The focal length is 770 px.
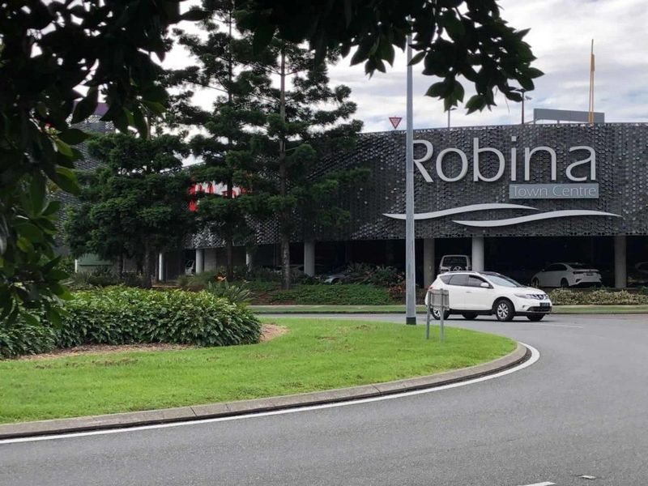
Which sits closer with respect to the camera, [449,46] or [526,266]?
[449,46]

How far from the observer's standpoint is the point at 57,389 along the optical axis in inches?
376

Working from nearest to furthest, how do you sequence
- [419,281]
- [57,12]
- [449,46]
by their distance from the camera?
[57,12] < [449,46] < [419,281]

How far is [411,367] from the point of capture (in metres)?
11.8

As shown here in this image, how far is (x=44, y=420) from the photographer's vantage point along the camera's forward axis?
8.02 metres

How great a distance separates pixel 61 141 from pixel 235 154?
32081 millimetres

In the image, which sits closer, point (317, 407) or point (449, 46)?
point (449, 46)

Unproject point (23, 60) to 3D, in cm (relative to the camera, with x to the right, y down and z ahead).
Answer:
(-116, -71, 297)

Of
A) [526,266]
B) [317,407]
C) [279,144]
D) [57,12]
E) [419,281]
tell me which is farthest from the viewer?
[526,266]

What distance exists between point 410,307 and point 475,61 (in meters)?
16.1

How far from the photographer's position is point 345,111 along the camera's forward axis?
120 ft

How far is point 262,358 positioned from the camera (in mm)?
12555

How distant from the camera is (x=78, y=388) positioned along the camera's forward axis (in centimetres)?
965

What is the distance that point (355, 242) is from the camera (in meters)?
54.9

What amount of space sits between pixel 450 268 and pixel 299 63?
44.1 feet

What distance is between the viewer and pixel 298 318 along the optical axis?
22.2 meters

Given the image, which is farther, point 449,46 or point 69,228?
point 69,228

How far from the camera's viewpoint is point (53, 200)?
3291 mm

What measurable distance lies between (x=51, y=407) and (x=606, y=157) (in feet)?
114

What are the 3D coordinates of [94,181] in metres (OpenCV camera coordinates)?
(-12.41, -3.35, 41.59)

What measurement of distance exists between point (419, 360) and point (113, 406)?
5.56 metres

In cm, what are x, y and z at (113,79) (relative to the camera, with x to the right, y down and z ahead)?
(-85, -66, 311)

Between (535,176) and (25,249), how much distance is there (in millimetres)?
37452
